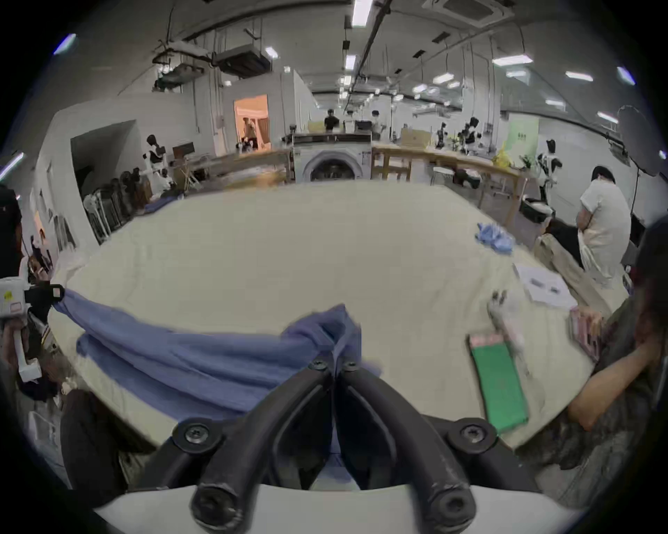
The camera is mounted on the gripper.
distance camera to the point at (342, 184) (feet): 3.1
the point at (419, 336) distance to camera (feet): 0.9
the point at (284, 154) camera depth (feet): 4.6
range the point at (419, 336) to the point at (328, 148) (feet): 4.6
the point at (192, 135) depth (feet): 12.9
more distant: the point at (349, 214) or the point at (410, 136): point at (410, 136)
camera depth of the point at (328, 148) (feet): 4.2
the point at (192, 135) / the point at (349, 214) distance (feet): 21.3
